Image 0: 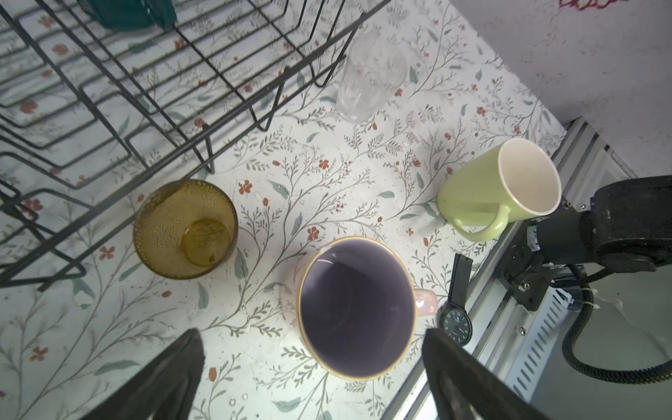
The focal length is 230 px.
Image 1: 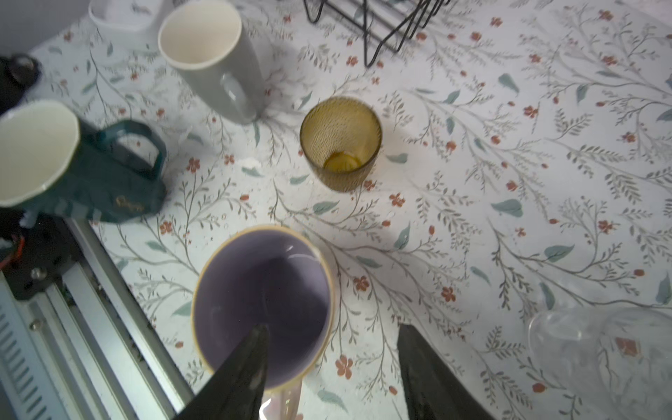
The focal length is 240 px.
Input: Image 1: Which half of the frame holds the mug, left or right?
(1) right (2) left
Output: 2
